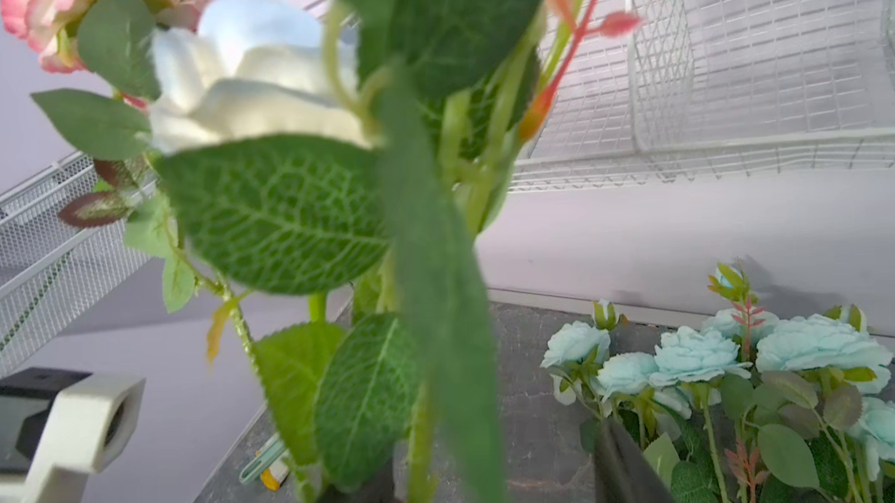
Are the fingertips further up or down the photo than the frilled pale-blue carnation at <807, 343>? Down.
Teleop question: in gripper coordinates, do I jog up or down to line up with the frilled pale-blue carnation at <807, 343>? Down.
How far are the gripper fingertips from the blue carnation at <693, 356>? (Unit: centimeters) 31.3 cm.
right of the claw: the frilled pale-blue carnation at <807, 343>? Yep.
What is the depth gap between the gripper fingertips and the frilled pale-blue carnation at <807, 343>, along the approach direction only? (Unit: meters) 0.168 m.
